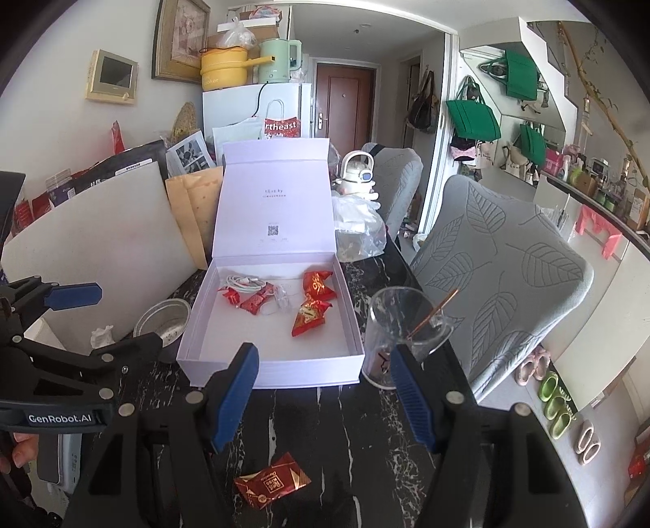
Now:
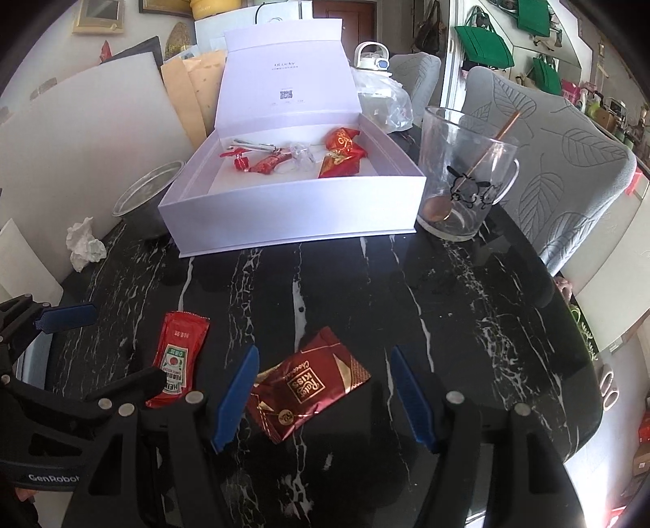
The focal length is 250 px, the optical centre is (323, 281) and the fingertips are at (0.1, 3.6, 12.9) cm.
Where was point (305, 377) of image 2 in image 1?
[273, 480]
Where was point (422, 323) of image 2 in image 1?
[349, 451]
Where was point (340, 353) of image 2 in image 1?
[294, 468]
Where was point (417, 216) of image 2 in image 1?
[360, 371]
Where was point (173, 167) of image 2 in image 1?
[180, 304]
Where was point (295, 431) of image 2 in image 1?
[267, 505]
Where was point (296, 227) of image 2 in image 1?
[273, 381]
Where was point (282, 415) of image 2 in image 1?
[260, 497]
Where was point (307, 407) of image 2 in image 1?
[274, 494]
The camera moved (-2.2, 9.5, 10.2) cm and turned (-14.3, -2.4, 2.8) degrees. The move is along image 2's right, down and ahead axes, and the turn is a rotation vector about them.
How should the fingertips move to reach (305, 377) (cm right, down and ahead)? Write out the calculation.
In image 1: (273, 480)
Lens distortion: too large to triangulate
Depth ≈ 13.2 cm
Right of the camera ≈ -1.0 cm
Down from the camera ≈ 5.4 cm
Offset = (right, down, depth) - fingertips = (-1.0, 5.4, 13.2) - (0.1, 3.6, 12.9) = (-1.1, 1.8, 0.3) cm
Would the fingertips close on that exact spot? maybe
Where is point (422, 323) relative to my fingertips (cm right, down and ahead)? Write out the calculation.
In image 1: (349, 451)
Lens distortion: large, but it has little effect on this depth
Corrected for the turn = (349, 451) rotated by (14.3, 2.4, -2.8) degrees = (362, 371)
Shift in x = 362 - 422 = -60 px
Pixels from centre = 362 - 323 = 39 px
Depth = (focal length · move right - pixels from centre · move ahead) / shift = (250 · (-2.2) - 39 · 10.2) / (-60) = (-550 - 397.8) / (-60) = -947.8 / (-60) = 15.8 cm
Right of the camera ≈ 6.7 cm
Down from the camera ≈ 2.8 cm
Offset = (right, down, depth) - fingertips = (6.7, 2.8, 15.8) - (0.1, 3.6, 12.9) = (6.6, -0.8, 2.9) cm
Would the fingertips close on that exact spot? no
